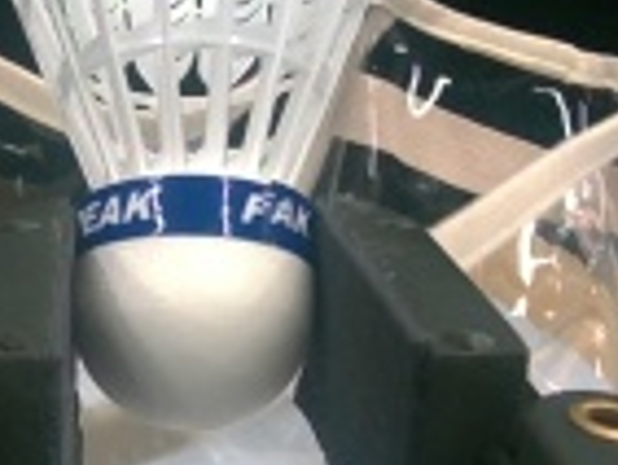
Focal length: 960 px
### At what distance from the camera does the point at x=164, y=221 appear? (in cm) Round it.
10 centimeters

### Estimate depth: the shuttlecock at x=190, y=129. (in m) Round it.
0.11 meters

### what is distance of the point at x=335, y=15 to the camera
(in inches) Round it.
4 inches

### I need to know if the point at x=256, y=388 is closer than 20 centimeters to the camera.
Yes

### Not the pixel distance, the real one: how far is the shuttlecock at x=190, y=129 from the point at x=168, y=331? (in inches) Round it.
1 inch

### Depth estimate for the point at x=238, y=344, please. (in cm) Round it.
10 centimeters

